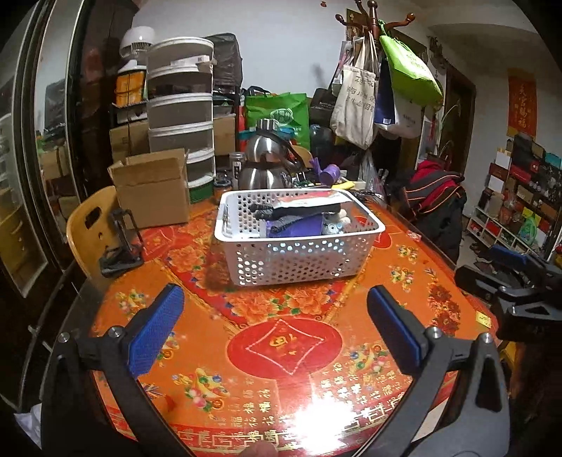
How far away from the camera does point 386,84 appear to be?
0.718 m

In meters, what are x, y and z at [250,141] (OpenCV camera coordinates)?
(-0.071, -0.232, 0.592)

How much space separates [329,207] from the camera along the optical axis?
16.72 inches

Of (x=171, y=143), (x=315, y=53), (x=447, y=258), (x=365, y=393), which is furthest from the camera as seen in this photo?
(x=315, y=53)

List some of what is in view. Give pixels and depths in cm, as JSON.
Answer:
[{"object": "purple cloth", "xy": [302, 225], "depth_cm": 42.4}, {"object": "drawer tower", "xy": [179, 116], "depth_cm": 56.7}, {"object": "steel kettle", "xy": [265, 165], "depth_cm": 59.6}, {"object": "cardboard box", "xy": [155, 190], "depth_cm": 51.7}, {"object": "white perforated basket", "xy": [299, 258], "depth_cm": 35.6}, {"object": "small pale plush toy", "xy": [334, 225], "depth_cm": 43.5}]

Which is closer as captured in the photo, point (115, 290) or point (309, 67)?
point (115, 290)

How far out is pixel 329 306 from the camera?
0.362 metres

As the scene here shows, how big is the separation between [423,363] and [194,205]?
2.427 ft

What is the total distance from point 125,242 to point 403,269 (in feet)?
2.084

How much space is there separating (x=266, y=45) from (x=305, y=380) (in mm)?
1754

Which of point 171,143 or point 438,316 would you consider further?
point 171,143

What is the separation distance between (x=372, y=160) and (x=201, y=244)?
0.937m

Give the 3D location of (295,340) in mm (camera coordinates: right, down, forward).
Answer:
(32, 186, 302)

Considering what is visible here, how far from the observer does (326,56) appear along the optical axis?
4.200 feet

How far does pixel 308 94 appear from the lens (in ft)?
4.605

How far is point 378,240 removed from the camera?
548mm

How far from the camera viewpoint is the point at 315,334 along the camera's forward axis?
31.1cm

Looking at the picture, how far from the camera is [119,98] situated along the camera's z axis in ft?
2.747
